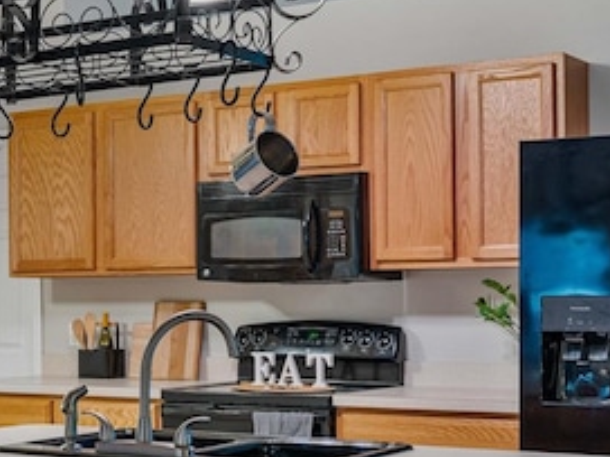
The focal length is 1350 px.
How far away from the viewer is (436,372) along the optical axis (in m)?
5.18

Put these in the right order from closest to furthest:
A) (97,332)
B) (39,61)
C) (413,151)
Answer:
1. (39,61)
2. (413,151)
3. (97,332)

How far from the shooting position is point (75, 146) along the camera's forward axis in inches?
219

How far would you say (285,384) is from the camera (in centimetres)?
515

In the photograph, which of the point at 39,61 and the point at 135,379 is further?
the point at 135,379

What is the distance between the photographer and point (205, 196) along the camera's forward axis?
5.27m

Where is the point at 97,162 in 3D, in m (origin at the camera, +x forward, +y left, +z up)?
(5.53, 0.85, 0.27)

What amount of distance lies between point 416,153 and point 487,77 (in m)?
0.36

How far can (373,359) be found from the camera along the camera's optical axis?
5.25m

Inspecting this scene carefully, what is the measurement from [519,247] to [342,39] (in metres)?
1.40

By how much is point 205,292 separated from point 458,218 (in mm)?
1293

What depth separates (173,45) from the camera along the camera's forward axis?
2509 mm

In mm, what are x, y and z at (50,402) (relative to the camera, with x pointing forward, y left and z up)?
(5195, 992, -680)

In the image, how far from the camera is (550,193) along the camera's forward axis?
427 cm

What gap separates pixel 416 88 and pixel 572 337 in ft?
3.82

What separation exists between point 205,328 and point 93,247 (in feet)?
1.90

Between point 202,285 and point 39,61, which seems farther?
point 202,285

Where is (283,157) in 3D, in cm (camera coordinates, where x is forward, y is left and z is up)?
(294, 5, 15)

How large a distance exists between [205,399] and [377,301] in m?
0.84

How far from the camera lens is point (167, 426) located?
5002mm

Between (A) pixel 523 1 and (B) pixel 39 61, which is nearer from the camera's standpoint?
(B) pixel 39 61

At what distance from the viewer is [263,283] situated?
211 inches

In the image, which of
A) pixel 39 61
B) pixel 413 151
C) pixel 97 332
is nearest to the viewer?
pixel 39 61
